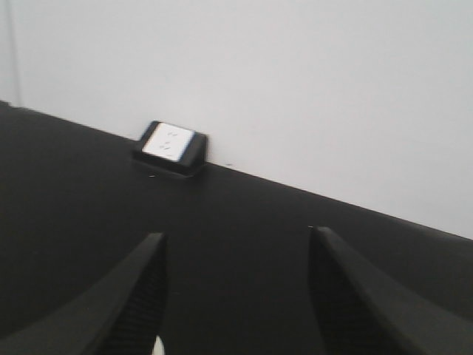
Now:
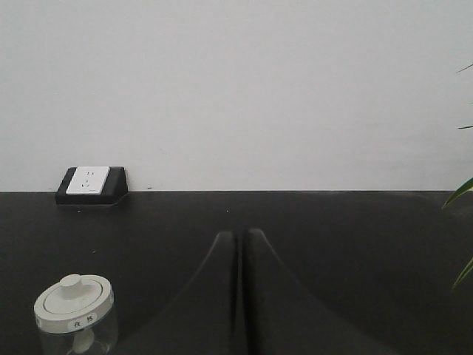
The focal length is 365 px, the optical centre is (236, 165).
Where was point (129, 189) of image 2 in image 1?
[208, 160]
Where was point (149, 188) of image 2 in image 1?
[228, 164]
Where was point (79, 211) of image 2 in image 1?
[153, 175]
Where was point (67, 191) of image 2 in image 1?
[144, 149]
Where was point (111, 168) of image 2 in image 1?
[195, 133]
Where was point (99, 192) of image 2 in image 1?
[176, 160]
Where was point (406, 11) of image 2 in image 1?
out of view
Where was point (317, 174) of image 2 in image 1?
[431, 208]
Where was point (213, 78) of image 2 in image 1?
[339, 62]
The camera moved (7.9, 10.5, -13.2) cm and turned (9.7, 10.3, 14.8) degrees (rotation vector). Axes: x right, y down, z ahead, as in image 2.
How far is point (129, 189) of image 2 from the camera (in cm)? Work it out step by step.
Same point in image 1: (208, 160)
Lens distortion: small
Corrected for the turn = (208, 160) rotated by (-9.7, -10.3, -14.8) degrees = (148, 239)
Shift in y = 239 − 189 = 50 px
Pixels from centre = 239 − 165 = 74 px
Depth = (focal length × move down − pixels from centre × move ahead) / shift = (365 × 10.5 − 74 × (-13.2)) / 50 = (3832.5 − (-976.8)) / 50 = 4809.3 / 50 = 96.2 cm
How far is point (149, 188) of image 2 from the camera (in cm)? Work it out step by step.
Same point in image 1: (228, 164)
Lens distortion: small
Corrected for the turn = (228, 164) rotated by (-9.7, -10.3, -14.8) degrees = (170, 237)
Shift in y = 237 − 188 = 49 px
Pixels from centre = 237 − 165 = 72 px
Depth = (focal length × move down − pixels from centre × move ahead) / shift = (365 × 10.5 − 72 × (-13.2)) / 49 = (3832.5 − (-950.4)) / 49 = 4782.9 / 49 = 97.6 cm
